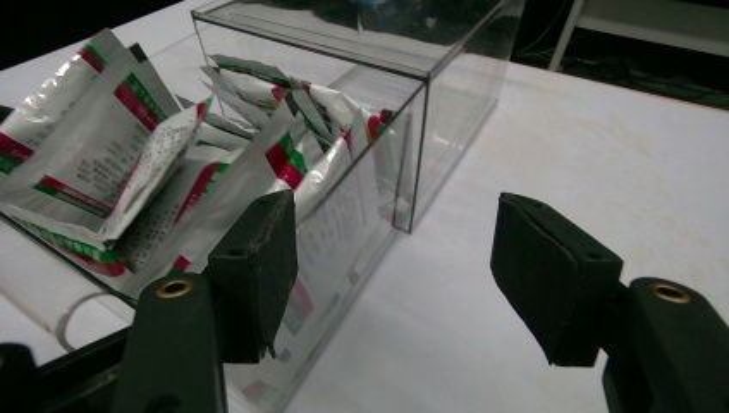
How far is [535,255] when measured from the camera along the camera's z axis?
82 mm

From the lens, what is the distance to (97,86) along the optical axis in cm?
16.1

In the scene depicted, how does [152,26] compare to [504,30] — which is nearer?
[504,30]

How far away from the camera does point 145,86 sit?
18.0cm

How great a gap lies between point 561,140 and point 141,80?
307 mm

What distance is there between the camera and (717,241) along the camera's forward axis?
0.242m

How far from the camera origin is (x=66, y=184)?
0.163 metres

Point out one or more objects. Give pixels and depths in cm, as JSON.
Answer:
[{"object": "sachets", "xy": [129, 162], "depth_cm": 19.1}, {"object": "box wall", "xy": [379, 207], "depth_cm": 18.6}]

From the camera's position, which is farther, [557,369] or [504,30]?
[504,30]

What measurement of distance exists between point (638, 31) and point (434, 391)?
1.743 m

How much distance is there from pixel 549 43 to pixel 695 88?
651mm

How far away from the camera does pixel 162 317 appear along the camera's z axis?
0.194ft

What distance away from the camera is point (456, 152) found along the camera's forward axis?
0.276 meters

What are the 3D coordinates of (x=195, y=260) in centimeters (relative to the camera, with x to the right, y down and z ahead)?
(-5.3, 1.7, 11.7)

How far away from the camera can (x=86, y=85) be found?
0.164 m

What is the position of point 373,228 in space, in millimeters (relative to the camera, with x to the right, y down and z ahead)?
(5, 11, 191)

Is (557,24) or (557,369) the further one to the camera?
(557,24)

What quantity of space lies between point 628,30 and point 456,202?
1.624 meters
